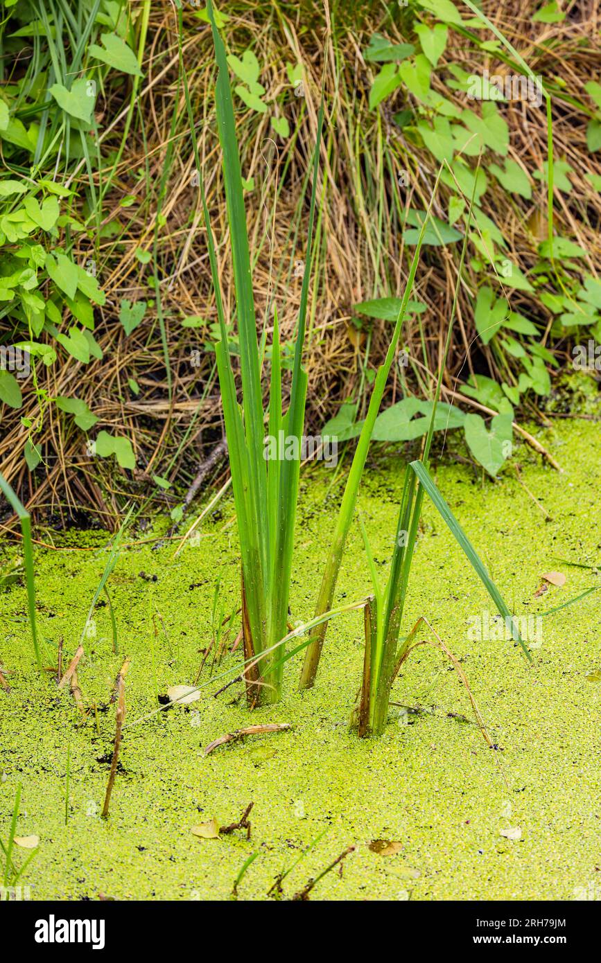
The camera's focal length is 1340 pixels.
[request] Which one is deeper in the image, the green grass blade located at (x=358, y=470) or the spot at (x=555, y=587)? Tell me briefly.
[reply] The more distant is the spot at (x=555, y=587).
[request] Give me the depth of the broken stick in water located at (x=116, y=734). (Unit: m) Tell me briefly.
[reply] The depth is 1.1 m.
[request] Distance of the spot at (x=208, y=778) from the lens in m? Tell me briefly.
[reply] I'd say 1.1 m.
